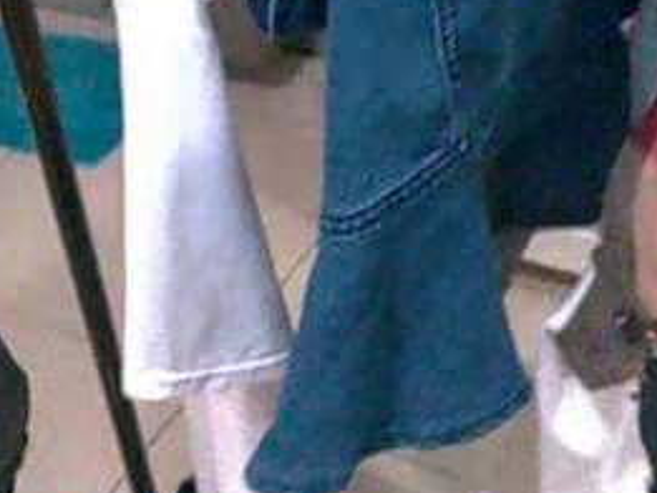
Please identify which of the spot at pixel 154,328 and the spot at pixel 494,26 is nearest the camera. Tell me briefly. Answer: Pretty sure it's the spot at pixel 494,26.
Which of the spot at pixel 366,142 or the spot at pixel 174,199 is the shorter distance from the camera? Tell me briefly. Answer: Closer: the spot at pixel 366,142
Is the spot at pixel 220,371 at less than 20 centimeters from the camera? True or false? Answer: False
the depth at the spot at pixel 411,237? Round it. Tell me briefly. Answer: About 37 centimeters.
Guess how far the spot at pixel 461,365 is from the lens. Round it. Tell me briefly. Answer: Around 41 centimeters.
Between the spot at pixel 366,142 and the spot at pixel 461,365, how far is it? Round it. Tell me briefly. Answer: approx 11 centimeters
